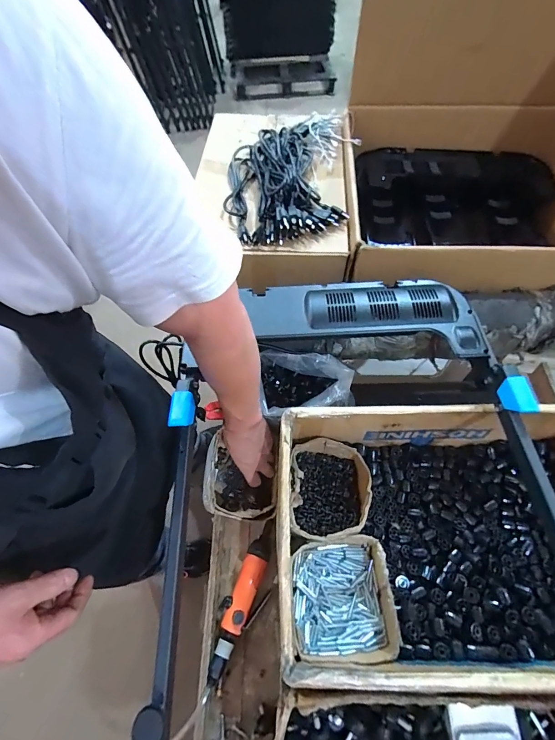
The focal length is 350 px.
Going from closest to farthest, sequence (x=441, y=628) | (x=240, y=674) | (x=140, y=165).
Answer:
(x=140, y=165) < (x=441, y=628) < (x=240, y=674)

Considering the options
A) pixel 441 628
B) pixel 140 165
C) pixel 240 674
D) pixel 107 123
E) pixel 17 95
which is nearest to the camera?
pixel 17 95

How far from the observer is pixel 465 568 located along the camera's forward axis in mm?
567

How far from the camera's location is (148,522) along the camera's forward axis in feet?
2.92

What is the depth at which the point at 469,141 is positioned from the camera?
0.96 metres

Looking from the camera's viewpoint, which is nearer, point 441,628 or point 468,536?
point 441,628

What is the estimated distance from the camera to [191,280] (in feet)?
0.95

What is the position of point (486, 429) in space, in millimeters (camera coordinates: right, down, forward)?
(370, 106, 623)

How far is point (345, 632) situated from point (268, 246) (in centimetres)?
66.7

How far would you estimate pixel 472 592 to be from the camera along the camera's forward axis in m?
0.53

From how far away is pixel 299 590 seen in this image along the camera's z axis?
0.55 m

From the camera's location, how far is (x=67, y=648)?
1168 mm

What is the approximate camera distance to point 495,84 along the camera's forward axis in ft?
2.83

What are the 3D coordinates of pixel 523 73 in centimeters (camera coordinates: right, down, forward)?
(57.1, -68.5, 81.7)

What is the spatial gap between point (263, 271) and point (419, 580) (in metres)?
0.61

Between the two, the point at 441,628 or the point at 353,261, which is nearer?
the point at 441,628

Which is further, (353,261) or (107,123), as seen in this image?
(353,261)

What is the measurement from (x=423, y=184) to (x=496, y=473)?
2.397 feet

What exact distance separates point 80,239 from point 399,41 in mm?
1188

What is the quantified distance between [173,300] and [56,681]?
1.50 m

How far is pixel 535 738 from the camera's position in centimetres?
46.4

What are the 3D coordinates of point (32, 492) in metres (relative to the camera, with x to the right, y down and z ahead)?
(-0.262, 0.131, 0.377)

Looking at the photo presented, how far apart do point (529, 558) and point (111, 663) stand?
1.29 meters
